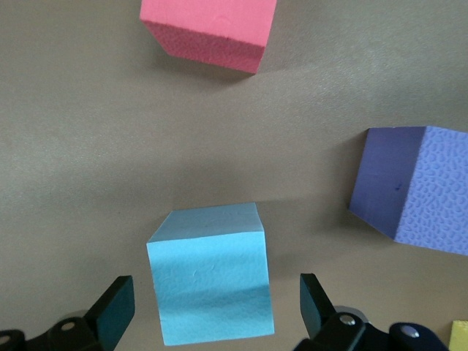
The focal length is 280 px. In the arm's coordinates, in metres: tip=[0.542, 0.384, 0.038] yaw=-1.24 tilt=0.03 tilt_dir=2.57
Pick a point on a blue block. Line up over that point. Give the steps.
Blue block: at (207, 252)
Spot straight below the gripper: (217, 279)
Error right in the picture ~ -0.003 m
Error up in the picture ~ 0.024 m
Picture right, in the arm's axes = (cos(yaw), sin(yaw)) = (cos(-1.24), sin(-1.24)) = (0.325, -0.946)
Picture up, in the arm's axes = (-sin(yaw), cos(yaw)) = (0.946, 0.325)
Move = error right * picture right + error up * picture up = -0.003 * (0.325, -0.946) + 0.024 * (0.946, 0.325) = (0.022, 0.011) m
Goal = tip + move = (0.542, 0.384) + (0.022, 0.011) = (0.564, 0.395) m
Length of the move = sqrt(0.022**2 + 0.011**2) = 0.025 m
Lined up before the move (within 0.02 m)? 0.025 >= 0.02, so no
